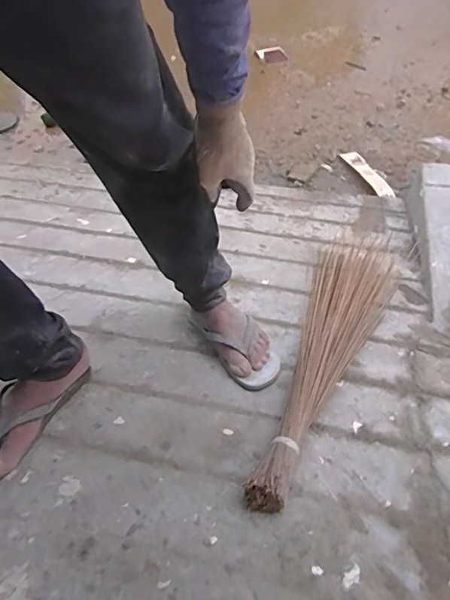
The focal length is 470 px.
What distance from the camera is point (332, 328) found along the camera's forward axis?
2.737ft

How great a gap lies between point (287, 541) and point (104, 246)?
2.621 feet

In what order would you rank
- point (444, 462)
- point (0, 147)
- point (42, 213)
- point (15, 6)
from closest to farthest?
point (15, 6), point (444, 462), point (42, 213), point (0, 147)

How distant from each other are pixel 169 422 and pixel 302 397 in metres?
0.206

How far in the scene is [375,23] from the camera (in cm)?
228.2

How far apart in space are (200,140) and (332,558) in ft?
1.680

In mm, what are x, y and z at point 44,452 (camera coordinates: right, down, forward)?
(-255, 216, 670)

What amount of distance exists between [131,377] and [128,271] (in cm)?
33.1

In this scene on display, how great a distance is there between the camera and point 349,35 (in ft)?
7.479

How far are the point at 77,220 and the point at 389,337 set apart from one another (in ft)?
2.748

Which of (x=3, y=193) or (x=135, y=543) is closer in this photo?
(x=135, y=543)

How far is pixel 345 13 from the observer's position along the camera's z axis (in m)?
2.395

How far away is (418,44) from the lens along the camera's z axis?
2101 millimetres

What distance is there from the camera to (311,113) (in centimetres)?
180.6

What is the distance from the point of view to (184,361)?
0.831 meters

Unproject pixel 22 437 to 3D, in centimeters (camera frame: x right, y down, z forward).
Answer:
(-27.7, 18.9, 65.0)

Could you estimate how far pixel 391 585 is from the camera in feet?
1.777

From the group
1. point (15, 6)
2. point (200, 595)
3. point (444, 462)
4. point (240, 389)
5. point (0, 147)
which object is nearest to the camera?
point (15, 6)

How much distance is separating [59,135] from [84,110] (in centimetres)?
141.2

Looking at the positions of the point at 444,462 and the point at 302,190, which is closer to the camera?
the point at 444,462

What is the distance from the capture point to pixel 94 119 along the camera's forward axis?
49.1cm

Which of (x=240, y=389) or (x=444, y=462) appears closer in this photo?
(x=444, y=462)

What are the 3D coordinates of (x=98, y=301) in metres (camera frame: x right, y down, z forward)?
(-0.259, 0.002, 0.969)
